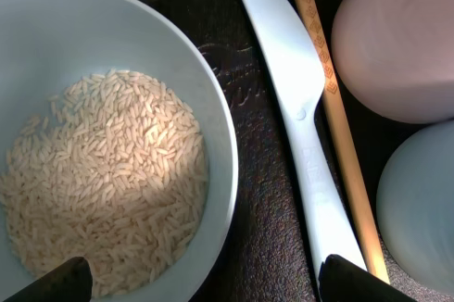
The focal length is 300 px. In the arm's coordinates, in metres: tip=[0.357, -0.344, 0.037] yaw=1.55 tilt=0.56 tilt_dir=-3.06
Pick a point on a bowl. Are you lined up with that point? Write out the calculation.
Bowl: at (9, 48)
Spot straight below the gripper: (203, 270)
Gap right in the image ≈ -0.076 m
Gap up in the image ≈ 0.079 m
Image right, in the arm's axes = (cos(yaw), sin(yaw)) = (cos(1.55), sin(1.55)) = (0.021, 1.000)
Image up, in the arm's axes = (-sin(yaw), cos(yaw)) = (-1.000, 0.021)
Move = gap right × image right + gap up × image up = -0.076 × (0.021, 1.000) + 0.079 × (-1.000, 0.021) = (-0.081, -0.074) m
Goal = tip + move = (0.357, -0.344) + (-0.081, -0.074) = (0.276, -0.418) m
Distance to move = √((-0.081)² + (-0.074)²) = 0.110 m
Lined up (within 0.02 m)? 0.110 ≥ 0.02, so no
